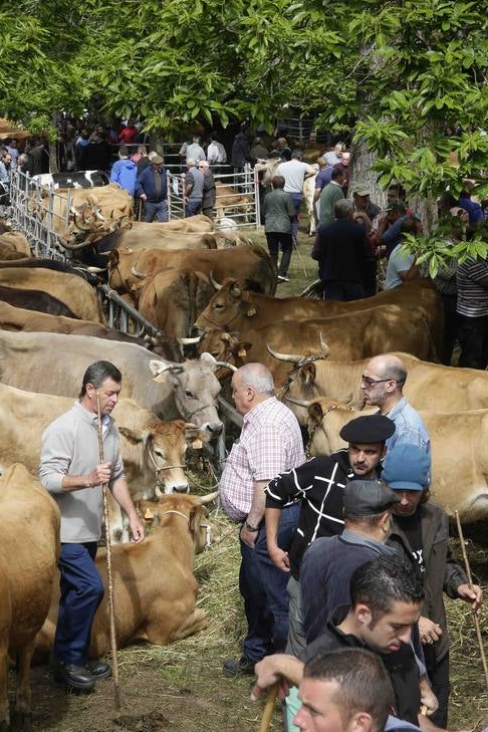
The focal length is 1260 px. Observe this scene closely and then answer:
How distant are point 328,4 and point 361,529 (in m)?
6.79

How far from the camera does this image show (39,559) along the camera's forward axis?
270 inches

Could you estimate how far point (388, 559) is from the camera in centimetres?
440

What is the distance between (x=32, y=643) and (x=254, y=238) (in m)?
18.5

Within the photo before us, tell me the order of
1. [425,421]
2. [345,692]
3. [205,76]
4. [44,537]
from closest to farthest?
1. [345,692]
2. [44,537]
3. [425,421]
4. [205,76]

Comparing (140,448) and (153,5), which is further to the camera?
(153,5)

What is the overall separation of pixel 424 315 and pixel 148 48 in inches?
156

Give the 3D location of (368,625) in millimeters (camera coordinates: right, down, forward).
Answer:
(426, 890, 4331)

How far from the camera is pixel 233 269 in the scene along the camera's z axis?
1741 centimetres

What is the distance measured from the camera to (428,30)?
10278 mm

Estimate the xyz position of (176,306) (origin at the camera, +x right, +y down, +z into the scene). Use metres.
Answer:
(-0.87, -0.76, 16.03)

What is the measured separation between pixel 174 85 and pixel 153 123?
503mm

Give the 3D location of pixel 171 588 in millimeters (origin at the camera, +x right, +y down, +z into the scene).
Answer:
(-483, 1479, 8348)

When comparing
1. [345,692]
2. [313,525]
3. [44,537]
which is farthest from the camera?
[44,537]

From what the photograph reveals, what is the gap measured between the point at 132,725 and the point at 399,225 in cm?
937

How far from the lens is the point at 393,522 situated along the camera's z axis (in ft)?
18.2

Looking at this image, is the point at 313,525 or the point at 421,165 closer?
the point at 313,525

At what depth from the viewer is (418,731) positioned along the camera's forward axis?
11.8 ft

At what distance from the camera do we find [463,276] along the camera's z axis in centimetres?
1276

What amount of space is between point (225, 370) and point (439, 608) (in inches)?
253

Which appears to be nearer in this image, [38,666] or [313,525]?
[313,525]

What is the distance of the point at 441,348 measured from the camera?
13891 millimetres

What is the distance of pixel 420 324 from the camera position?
42.7 feet
